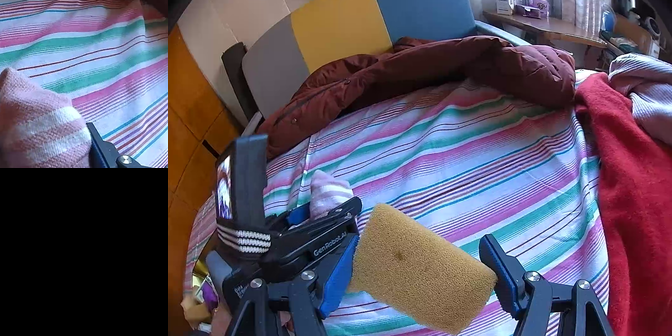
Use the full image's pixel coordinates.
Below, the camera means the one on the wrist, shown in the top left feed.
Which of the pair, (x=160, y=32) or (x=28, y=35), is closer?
(x=28, y=35)

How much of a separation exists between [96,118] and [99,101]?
0.052 ft

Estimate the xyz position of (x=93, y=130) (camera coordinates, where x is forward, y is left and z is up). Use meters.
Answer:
(0.105, -0.007, -0.029)

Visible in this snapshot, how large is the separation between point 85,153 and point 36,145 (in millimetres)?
28

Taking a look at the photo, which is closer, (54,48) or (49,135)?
(49,135)

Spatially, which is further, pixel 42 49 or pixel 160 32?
pixel 160 32

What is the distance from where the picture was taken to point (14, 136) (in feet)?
0.259

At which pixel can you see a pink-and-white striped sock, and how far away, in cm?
[45,135], 8.1 cm

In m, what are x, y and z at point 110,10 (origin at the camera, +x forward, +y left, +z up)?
(0.228, -0.042, 0.103)

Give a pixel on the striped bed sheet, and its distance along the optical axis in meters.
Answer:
(42, 39), 0.160 meters

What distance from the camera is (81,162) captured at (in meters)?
0.085

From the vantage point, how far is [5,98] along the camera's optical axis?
3.35 inches

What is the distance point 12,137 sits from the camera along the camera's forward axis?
79mm

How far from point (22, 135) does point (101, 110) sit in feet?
0.262

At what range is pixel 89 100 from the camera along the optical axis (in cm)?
14.5

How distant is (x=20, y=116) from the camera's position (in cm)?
8.2

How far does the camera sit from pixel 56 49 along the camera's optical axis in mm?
160

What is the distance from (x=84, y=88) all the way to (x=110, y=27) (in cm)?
9.6

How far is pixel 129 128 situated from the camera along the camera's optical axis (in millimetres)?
146
